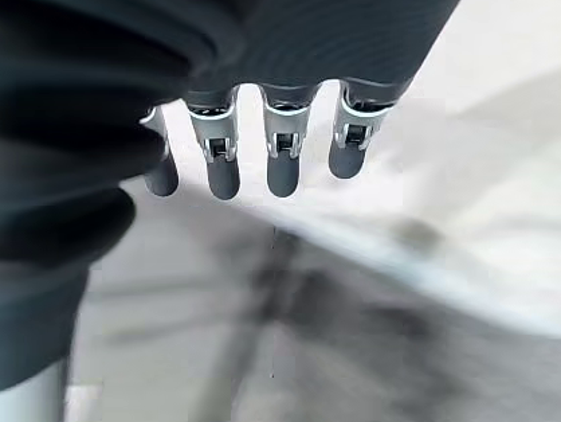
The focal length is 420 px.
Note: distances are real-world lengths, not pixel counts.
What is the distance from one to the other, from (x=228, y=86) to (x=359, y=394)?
27.42 inches

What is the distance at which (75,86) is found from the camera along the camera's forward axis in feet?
0.17

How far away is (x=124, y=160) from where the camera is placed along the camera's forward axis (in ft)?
0.21

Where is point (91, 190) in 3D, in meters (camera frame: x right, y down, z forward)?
(-0.028, -0.003, 0.062)

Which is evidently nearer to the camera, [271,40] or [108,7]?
[108,7]

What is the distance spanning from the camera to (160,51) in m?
0.06

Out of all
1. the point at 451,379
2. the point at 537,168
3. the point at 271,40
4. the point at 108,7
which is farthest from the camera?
the point at 451,379

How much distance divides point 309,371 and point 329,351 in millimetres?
55

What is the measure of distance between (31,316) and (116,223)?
1.9cm

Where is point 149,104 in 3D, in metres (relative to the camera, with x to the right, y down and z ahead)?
(-0.021, -0.017, 0.066)

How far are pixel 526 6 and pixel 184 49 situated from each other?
28.1cm

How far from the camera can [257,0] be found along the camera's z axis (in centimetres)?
6.0

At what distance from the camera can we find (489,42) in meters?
0.28

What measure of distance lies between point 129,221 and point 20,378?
0.03 m

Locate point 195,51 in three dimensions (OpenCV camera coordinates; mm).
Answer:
(-13, -24, 64)

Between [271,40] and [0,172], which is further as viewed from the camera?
[271,40]

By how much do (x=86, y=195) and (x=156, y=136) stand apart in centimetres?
1.6

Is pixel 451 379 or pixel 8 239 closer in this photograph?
pixel 8 239

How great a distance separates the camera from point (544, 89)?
26.6 cm

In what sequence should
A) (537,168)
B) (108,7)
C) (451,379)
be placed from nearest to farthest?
(108,7) → (537,168) → (451,379)

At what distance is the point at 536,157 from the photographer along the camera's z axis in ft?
0.89

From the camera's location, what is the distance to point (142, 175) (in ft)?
0.24

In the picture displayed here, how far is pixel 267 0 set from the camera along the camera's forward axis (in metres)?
0.06
